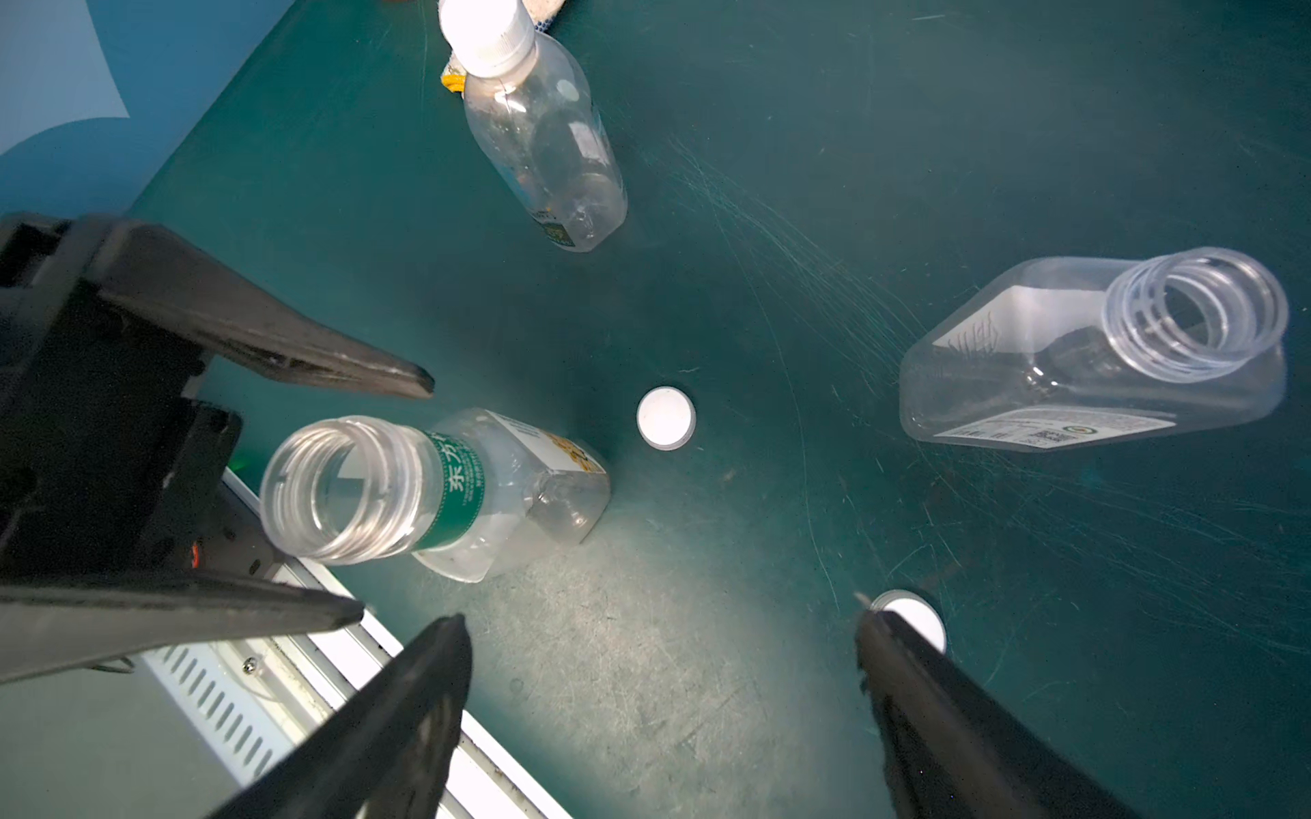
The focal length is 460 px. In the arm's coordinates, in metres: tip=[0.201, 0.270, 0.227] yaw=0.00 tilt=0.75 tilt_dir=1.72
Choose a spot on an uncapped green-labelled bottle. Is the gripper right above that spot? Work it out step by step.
Uncapped green-labelled bottle: at (455, 489)
Where the gripper would land: (704, 563)
Gap right in the image ~ -0.081 m
Gap up in the image ~ 0.033 m
Image right, in the arm's axes = (cos(yaw), sin(yaw)) = (cos(0.00), sin(0.00)) = (1.000, 0.000)
Image up, in the arm's axes = (-sin(yaw), cos(yaw)) = (0.000, 1.000)
Move = gap right * image right + gap up * image up = -0.081 * (1.000, 0.000) + 0.033 * (0.000, 1.000) = (-0.081, 0.033) m
Target = tip + move = (0.201, 0.270) + (-0.081, 0.033) = (0.120, 0.303) m
Distance to move = sqrt((-0.081)**2 + 0.033**2) = 0.087 m
Lined up (within 0.02 m)? 0.087 >= 0.02, so no
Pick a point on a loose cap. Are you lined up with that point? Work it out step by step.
Loose cap: at (667, 418)
Where the gripper would land: (704, 563)
Gap right in the image ~ -0.023 m
Gap up in the image ~ 0.089 m
Image right, in the arm's axes = (cos(yaw), sin(yaw)) = (cos(0.00), sin(0.00)) = (1.000, 0.000)
Image up, in the arm's axes = (-sin(yaw), cos(yaw)) = (0.000, 1.000)
Move = gap right * image right + gap up * image up = -0.023 * (1.000, 0.000) + 0.089 * (0.000, 1.000) = (-0.023, 0.089) m
Target = tip + move = (0.201, 0.270) + (-0.023, 0.089) = (0.178, 0.359) m
Distance to move = sqrt((-0.023)**2 + 0.089**2) = 0.092 m
Lined up (within 0.02 m)? 0.092 >= 0.02, so no
